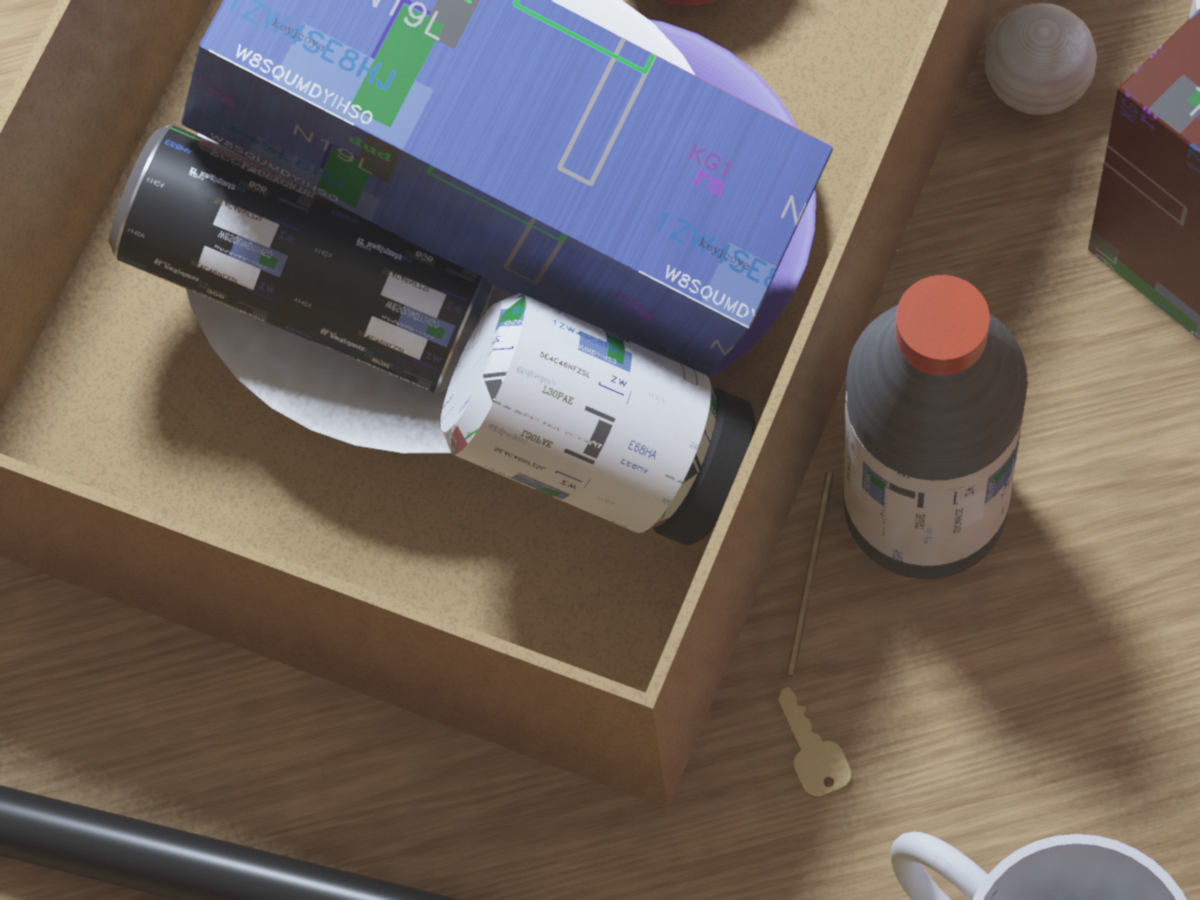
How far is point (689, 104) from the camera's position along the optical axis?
1087 mm

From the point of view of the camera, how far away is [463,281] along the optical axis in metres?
1.127

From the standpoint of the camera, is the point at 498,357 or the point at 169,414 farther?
the point at 169,414

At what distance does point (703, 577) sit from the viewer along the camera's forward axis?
1042 millimetres

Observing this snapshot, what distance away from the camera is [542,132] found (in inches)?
42.21

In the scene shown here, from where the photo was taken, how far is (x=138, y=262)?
1.135 metres

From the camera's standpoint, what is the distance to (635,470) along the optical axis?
108.4 centimetres

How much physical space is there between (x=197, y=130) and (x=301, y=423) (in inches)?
4.46

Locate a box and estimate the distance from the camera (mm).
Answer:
(521, 154), 1069 mm

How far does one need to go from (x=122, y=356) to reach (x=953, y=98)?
13.21 inches

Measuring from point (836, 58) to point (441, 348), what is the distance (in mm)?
225

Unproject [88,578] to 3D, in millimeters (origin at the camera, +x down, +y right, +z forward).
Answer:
(47, -189, 1166)

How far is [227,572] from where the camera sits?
3.548ft

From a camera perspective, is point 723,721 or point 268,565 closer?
point 268,565

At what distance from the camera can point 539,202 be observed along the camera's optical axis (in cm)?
106.5

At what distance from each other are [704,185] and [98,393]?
27.1 cm

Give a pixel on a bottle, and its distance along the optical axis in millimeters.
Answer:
(932, 430), 1049 millimeters

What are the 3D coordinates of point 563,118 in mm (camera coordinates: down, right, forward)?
(-113, -12, 1075)

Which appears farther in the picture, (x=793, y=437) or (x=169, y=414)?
(x=169, y=414)
